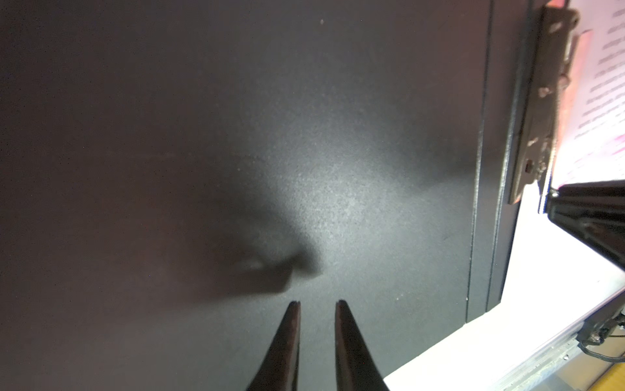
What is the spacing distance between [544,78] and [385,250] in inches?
4.39

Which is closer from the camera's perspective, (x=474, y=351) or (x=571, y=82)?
(x=571, y=82)

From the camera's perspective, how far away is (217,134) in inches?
2.72

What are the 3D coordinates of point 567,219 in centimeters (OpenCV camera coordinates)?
(14.8, 1.5, 12.7)

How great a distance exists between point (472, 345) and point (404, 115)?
0.242m

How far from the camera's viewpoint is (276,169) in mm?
80

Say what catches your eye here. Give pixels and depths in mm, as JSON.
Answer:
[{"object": "metal spine clip", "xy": [541, 101], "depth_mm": 114}]

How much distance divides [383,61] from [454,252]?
4.67 inches

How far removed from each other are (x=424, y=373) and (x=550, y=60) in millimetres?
229

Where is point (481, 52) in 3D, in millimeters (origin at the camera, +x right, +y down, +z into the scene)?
(70, -54, 91)

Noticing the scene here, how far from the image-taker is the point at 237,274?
89 mm

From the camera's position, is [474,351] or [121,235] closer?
[121,235]

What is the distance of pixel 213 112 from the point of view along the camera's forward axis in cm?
6.7

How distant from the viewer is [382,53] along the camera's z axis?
3.00 inches

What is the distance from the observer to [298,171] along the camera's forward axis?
0.272 feet

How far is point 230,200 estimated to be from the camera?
78 millimetres

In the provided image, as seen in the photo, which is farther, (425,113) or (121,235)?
(425,113)

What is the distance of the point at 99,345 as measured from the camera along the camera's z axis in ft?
0.260
